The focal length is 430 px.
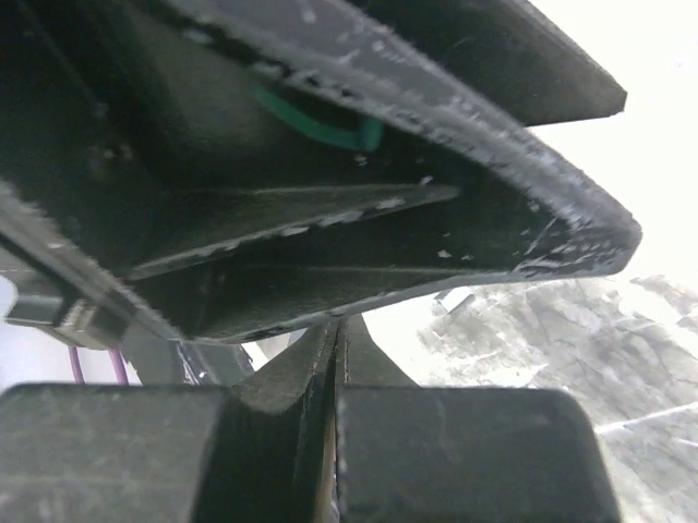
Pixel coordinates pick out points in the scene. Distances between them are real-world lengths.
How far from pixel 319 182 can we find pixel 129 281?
1.30 inches

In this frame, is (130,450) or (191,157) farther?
(191,157)

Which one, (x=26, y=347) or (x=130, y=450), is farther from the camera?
(x=26, y=347)

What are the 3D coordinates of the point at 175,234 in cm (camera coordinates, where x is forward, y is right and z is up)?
(6.4, -2.7, 0.4)

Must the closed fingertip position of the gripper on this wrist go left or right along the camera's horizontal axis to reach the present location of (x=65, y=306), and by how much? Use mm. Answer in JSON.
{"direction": "left", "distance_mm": 43}

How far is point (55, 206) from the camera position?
5.1 centimetres

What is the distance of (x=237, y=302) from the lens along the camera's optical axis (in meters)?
0.080

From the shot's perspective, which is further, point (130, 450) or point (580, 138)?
point (580, 138)

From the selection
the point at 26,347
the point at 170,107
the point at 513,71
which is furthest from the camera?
the point at 26,347

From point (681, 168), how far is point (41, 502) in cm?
26.2

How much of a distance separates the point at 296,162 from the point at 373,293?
2.8cm

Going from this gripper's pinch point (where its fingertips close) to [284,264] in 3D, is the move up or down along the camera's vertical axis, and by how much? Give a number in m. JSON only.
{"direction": "up", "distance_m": 0.017}

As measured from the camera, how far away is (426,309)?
264mm

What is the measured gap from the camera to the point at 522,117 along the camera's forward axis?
86mm

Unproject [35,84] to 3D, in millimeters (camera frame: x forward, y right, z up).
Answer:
(47, -36, 19)

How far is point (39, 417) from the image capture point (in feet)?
0.106

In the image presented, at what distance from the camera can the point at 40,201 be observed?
0.049 m

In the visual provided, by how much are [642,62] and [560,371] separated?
166 mm

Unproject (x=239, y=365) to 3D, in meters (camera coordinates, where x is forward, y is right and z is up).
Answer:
(0.329, -0.091, -0.082)

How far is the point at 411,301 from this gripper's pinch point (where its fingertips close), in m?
0.127

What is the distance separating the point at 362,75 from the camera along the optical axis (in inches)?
1.72

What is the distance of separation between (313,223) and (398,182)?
0.014m

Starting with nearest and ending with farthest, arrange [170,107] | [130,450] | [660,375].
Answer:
1. [130,450]
2. [170,107]
3. [660,375]

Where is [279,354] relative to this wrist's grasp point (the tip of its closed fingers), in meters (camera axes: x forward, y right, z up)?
(-0.052, -0.012, -0.003)

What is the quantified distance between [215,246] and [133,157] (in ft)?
0.055

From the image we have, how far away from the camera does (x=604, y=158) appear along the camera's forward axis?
22.4 cm

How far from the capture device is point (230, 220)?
64mm
